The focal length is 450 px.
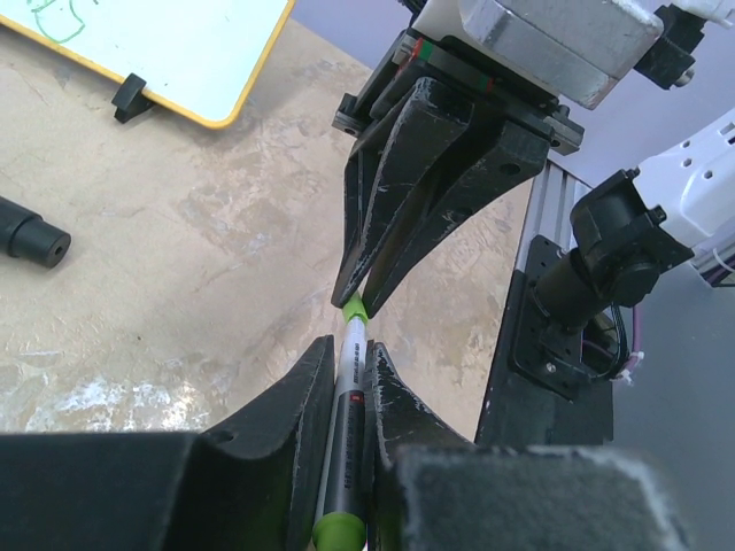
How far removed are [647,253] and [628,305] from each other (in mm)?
56

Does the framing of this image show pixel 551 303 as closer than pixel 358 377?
No

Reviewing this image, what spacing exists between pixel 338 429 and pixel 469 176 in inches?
4.33

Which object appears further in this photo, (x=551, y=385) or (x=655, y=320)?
(x=655, y=320)

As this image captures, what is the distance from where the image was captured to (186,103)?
0.384m

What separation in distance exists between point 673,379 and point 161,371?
1.634 ft

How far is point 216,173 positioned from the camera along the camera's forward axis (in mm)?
391

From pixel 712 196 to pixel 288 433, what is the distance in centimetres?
35.3

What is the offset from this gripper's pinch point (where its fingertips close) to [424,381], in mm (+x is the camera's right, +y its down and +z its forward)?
(48, 57, 208)

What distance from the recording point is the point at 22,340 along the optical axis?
0.257m

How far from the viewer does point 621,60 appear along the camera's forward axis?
0.105 meters

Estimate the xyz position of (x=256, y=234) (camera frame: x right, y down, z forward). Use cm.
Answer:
(-9.8, -3.7, 37.1)

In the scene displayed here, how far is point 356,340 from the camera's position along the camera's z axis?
0.163m

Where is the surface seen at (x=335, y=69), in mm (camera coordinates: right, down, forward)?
(-50, -272, 578)

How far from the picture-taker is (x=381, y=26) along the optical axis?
0.609 metres

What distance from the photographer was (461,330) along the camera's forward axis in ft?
1.327

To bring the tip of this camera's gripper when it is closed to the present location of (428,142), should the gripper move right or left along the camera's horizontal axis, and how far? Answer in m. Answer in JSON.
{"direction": "right", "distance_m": 0.028}

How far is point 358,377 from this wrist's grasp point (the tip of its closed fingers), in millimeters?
16

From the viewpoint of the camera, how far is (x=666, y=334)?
0.519 metres

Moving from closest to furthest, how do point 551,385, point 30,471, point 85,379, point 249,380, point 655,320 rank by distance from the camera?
point 30,471, point 85,379, point 249,380, point 551,385, point 655,320

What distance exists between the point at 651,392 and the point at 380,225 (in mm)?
399

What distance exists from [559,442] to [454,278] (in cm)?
17.1

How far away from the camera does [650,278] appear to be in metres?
0.351

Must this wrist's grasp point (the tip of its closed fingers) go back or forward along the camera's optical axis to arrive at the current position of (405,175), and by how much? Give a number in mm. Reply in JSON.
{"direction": "forward", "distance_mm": 31}

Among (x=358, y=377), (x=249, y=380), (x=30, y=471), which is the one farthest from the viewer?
(x=249, y=380)

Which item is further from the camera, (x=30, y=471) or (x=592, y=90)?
(x=592, y=90)

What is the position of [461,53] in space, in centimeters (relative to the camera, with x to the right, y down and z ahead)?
(3.0, -7.8, 15.4)
